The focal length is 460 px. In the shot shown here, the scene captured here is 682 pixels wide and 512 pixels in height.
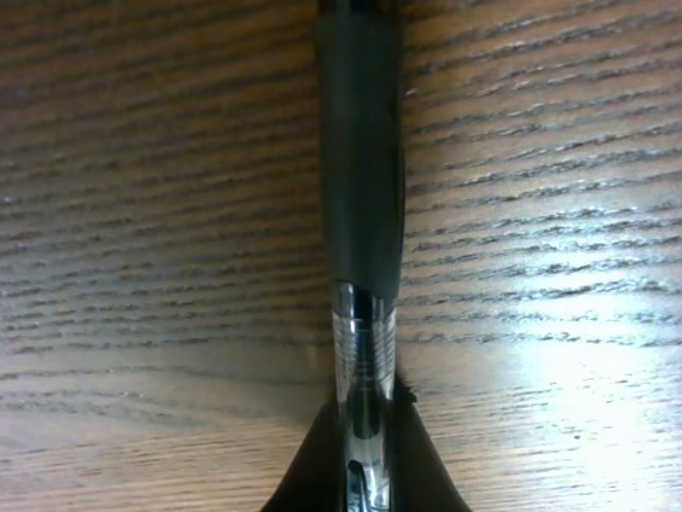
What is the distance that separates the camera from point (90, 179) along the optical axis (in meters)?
0.076

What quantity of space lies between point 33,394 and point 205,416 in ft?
0.121

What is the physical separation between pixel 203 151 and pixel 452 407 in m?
0.069

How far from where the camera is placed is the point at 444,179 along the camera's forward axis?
0.071 metres

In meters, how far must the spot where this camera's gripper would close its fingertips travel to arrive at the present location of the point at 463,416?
0.020

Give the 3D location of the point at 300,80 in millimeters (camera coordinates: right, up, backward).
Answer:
(-6, 25, -65)

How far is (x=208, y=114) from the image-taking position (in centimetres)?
6.9

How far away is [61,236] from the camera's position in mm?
82

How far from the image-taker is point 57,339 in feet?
0.309

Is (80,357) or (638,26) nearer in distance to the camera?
(638,26)

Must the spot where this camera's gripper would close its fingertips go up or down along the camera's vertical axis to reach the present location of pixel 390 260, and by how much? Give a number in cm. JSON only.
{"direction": "up", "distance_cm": 3.4}

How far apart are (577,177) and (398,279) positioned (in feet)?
0.105

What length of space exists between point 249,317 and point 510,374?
52mm

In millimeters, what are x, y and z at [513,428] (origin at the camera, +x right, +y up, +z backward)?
(37, -37, -96)

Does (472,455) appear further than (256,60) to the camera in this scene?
Yes

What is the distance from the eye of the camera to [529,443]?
9.8 cm

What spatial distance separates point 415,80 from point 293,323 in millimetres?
48

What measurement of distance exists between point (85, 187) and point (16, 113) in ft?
0.045

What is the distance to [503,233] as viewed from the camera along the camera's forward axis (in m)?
0.074

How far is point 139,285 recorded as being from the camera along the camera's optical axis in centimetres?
8.6

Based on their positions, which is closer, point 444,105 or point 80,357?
point 444,105

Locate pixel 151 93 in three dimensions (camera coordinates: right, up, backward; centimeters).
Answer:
(-2.7, 2.3, -6.8)

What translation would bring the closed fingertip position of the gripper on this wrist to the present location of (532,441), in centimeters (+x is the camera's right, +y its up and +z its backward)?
(3.6, -0.6, -0.3)

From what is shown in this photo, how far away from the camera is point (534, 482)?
0.105 meters

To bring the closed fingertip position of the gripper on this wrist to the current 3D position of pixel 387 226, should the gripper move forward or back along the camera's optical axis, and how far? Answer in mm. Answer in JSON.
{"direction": "back", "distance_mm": 25}
